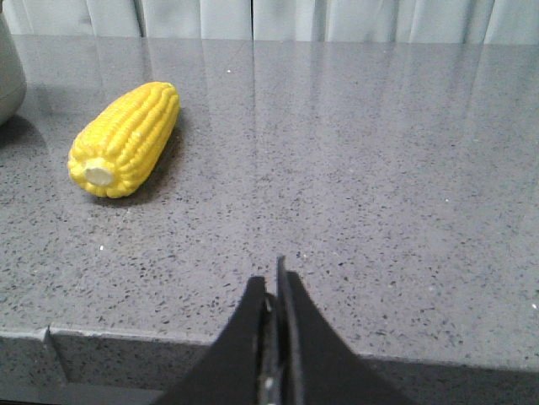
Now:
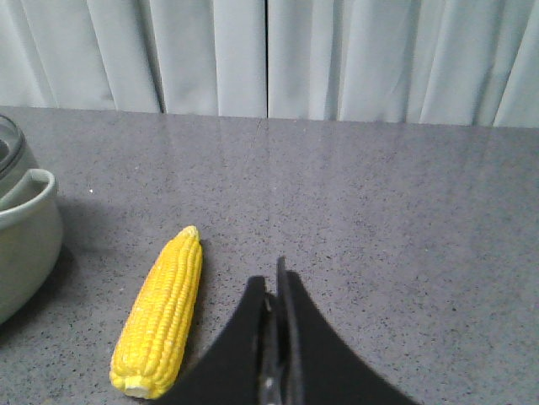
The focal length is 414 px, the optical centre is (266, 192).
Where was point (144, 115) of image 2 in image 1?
[123, 38]
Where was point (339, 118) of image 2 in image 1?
[327, 39]
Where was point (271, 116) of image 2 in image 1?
[256, 38]
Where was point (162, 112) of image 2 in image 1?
[142, 36]
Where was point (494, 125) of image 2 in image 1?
[485, 42]
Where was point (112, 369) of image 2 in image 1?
[70, 158]
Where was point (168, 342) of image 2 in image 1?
[137, 133]
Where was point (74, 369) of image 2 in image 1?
[29, 185]
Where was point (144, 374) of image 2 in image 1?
[107, 154]
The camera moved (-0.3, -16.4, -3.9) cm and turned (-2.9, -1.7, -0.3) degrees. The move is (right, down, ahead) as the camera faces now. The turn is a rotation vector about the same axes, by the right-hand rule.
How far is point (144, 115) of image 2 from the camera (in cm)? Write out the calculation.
In image 1: (123, 38)
Lens distortion: small
Without the rotation = (123, 38) rotated by (2.9, 1.7, 0.3) degrees = (135, 15)
Parallax in y = 15 - 115 = -100 px
Pixels from centre = 15 - 192 = -177 px
Depth = (focal length * move down - pixels from centre * move ahead) / parallax = (414 * (-16.4) - (-177) * (-3.9)) / (-100) = (-6789.6 - 690.3) / (-100) = -7479.9 / (-100) = 74.8 cm
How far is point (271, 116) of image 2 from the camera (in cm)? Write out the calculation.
In image 1: (256, 38)
Lens distortion: small
Without the rotation = (256, 38) rotated by (2.9, 1.7, 0.3) degrees = (269, 14)
Parallax in y = 14 - 116 = -102 px
Pixels from centre = 14 - 192 = -178 px
Depth = (focal length * move down - pixels from centre * move ahead) / parallax = (414 * (-16.4) - (-178) * (-3.9)) / (-102) = (-6789.6 - 694.2) / (-102) = -7483.8 / (-102) = 73.4 cm
